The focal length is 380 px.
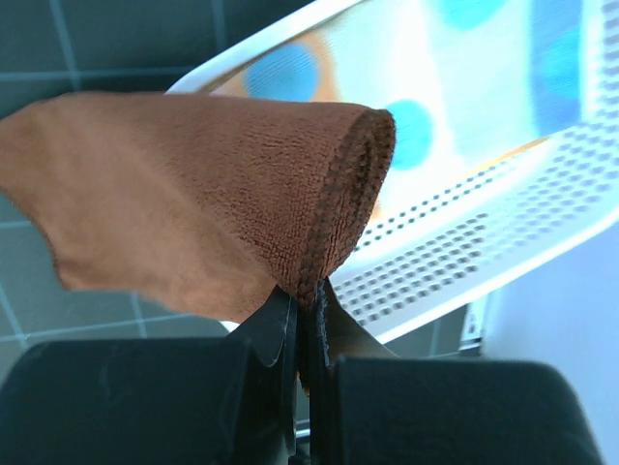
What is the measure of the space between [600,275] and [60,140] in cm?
46.3

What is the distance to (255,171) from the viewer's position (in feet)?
0.413

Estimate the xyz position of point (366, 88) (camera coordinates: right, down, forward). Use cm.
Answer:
(3.4, -8.9, 23.6)

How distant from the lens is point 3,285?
1.053ft

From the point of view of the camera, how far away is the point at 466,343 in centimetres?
47.4

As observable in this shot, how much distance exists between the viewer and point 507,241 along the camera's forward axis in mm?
328

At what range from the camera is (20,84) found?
0.860 feet

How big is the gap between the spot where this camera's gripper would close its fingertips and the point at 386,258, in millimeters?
230

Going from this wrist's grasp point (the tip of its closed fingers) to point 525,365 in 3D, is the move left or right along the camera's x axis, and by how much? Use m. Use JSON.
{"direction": "right", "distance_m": 0.022}

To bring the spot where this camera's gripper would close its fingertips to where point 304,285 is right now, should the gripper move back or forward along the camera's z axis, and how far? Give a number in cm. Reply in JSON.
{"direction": "back", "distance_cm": 3.8}

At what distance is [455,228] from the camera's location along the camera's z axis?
362mm

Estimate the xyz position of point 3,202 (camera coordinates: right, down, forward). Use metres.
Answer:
(-0.241, -0.023, 0.293)

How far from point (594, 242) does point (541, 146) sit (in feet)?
0.336

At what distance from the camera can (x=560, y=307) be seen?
403 mm

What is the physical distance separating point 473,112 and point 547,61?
0.181 ft

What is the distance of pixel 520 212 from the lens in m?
0.344

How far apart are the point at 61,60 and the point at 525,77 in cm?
31.9

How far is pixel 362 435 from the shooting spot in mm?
30

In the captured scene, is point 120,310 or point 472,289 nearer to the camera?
point 472,289

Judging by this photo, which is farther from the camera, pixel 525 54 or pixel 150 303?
pixel 150 303

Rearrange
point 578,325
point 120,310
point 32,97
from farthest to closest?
point 578,325 > point 120,310 > point 32,97

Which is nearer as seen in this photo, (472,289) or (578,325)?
(472,289)

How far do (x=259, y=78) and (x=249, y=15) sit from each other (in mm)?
91

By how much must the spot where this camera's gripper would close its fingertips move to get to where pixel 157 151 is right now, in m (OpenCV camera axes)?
(-0.063, -0.052, 0.011)

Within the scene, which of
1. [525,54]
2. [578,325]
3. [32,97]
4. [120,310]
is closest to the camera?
[525,54]

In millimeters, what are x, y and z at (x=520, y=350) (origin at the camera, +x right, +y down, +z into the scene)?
(266, 150, 476)

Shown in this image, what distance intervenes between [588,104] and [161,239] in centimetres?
29.5
